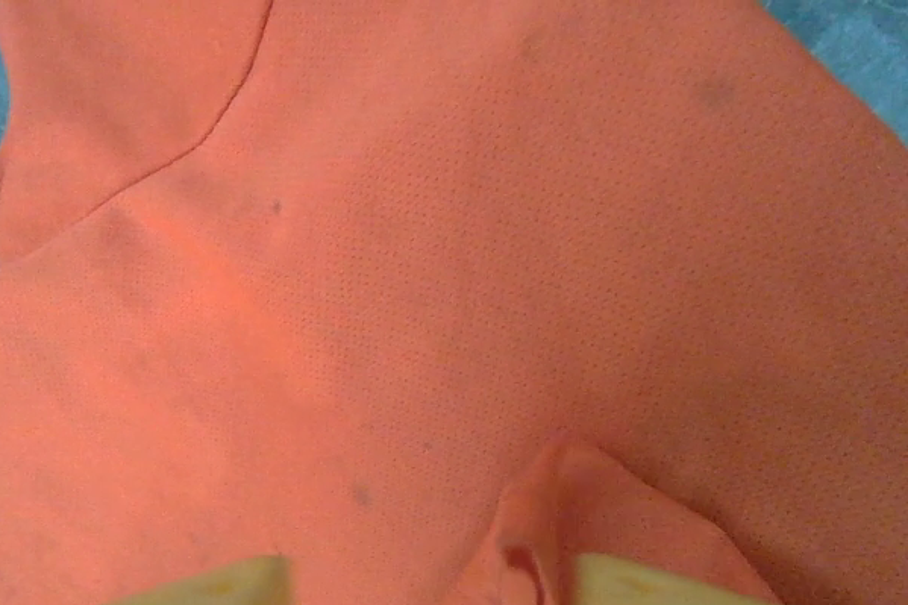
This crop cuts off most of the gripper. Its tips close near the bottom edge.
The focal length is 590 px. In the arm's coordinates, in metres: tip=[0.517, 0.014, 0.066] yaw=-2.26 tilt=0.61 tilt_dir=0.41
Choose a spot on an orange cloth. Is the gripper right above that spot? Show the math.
Orange cloth: pixel (337, 258)
Going straight down, the gripper lands at: (493, 526)
Offset right in the image: about -0.052 m
Offset up in the image: about 0.049 m
Image right, in the arm's axes = (cos(yaw), sin(yaw)) = (cos(-2.26), sin(-2.26)) = (-0.636, -0.772)
Image up, in the arm's axes = (-sin(yaw), cos(yaw)) = (0.772, -0.636)
Move = offset right * image right + offset up * image up = -0.052 * (-0.636, -0.772) + 0.049 * (0.772, -0.636) = (0.071, 0.009) m
New position = tip + move = (0.517, 0.014) + (0.071, 0.009) = (0.588, 0.023) m
Length of the move = sqrt(0.071^2 + 0.009^2) = 0.072 m
Lined up (within 0.02 m)? 0.072 >= 0.02, so no
